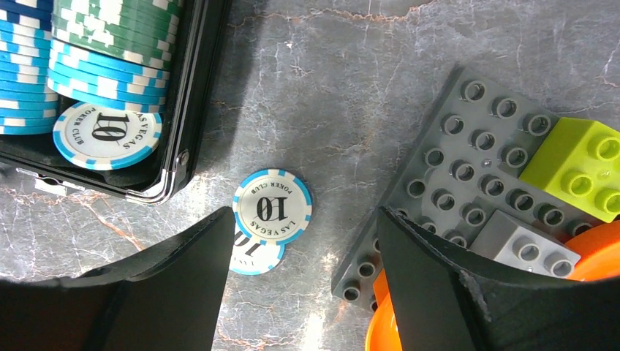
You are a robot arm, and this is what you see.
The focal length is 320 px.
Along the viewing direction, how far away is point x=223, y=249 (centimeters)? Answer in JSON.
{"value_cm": 12.8}
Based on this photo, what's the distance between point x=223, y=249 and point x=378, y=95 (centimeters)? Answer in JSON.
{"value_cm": 9.7}
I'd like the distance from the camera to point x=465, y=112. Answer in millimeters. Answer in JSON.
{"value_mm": 138}
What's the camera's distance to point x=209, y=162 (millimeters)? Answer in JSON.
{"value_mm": 160}
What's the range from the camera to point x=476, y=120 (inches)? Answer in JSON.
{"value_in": 5.5}
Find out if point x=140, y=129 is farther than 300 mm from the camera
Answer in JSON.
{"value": false}
